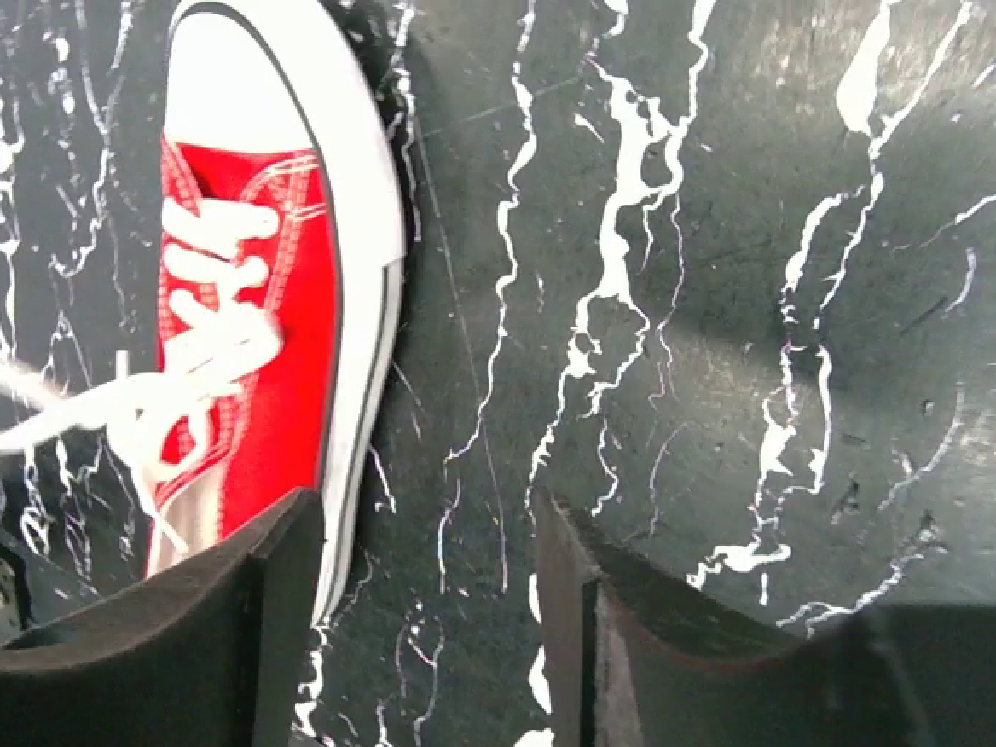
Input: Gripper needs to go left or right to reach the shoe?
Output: left
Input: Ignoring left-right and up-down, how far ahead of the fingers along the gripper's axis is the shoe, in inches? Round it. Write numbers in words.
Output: three inches
